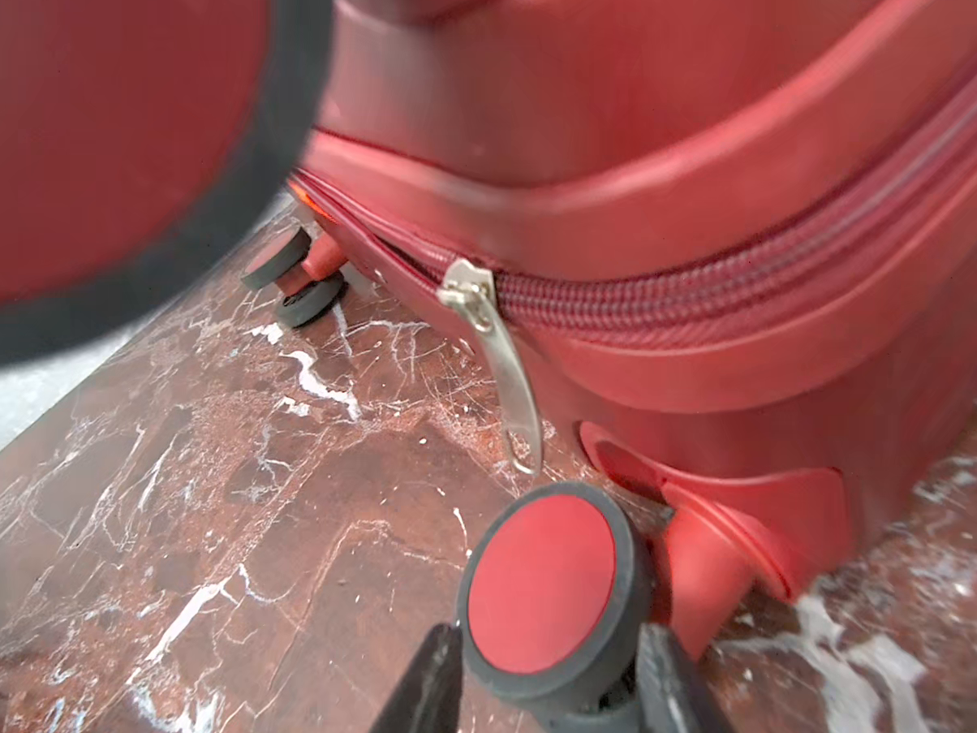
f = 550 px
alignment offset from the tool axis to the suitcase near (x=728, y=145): right by 2.2 centimeters, up by 7.7 centimeters
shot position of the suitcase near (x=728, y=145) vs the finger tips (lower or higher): higher
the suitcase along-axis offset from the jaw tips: 0.7 centimeters
